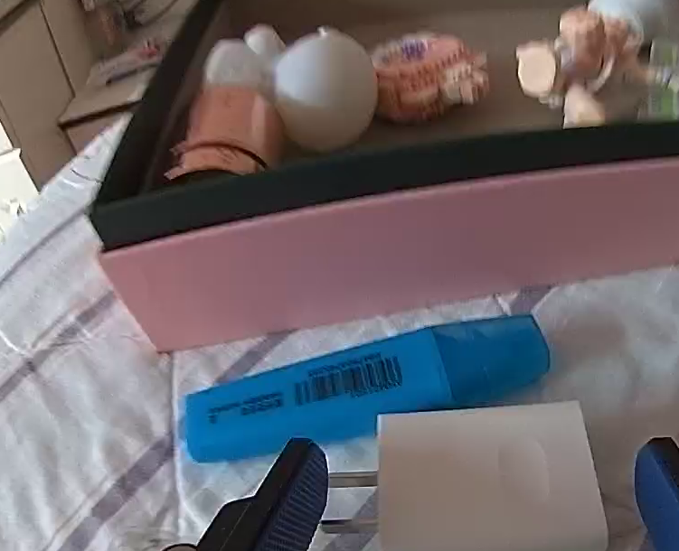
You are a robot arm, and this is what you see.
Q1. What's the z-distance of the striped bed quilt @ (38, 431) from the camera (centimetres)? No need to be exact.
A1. approx. 16 cm

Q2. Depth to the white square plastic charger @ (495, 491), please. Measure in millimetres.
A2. approx. 108 mm

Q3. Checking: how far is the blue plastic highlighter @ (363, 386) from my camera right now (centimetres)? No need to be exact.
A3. approx. 14 cm

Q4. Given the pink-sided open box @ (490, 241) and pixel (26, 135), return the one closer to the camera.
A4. the pink-sided open box @ (490, 241)

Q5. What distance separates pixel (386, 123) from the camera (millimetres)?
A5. approx. 230 mm

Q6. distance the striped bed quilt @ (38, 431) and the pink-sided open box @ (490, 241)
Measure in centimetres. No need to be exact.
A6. approx. 16 cm

